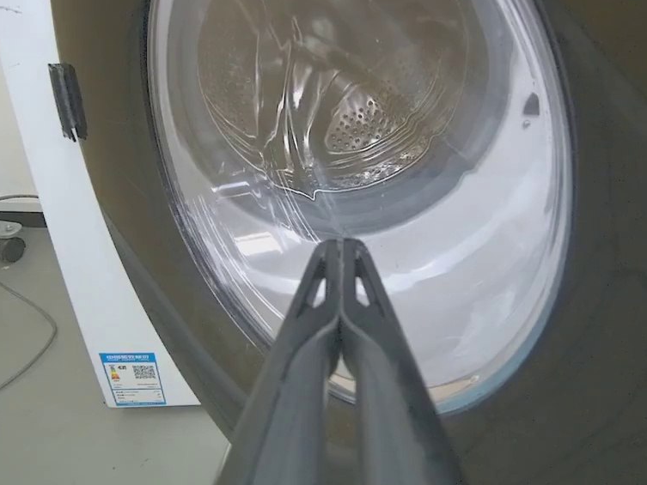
whats closer to the camera the point at <92, 332> or the point at <24, 355>
Tell me briefly.
Answer: The point at <92, 332>, I think.
Let me know whether the point at <111, 331> is farther from the camera than 120 cm.
Answer: no
Range to the point at <106, 308> (centimeters)? Tell me briefly.
Answer: Approximately 51 cm.
Farther one, the point at <173, 462> or the point at <96, 245>? Tell me briefly.
Answer: It would be the point at <173, 462>.
What depth does the camera see the point at <100, 316> at (centimeters)? Tell me briefly.
Answer: 51 cm or so.
How far from the point at <24, 355> is the point at <100, 316> (centimeters)? Tell me briefly.
Answer: 33 cm
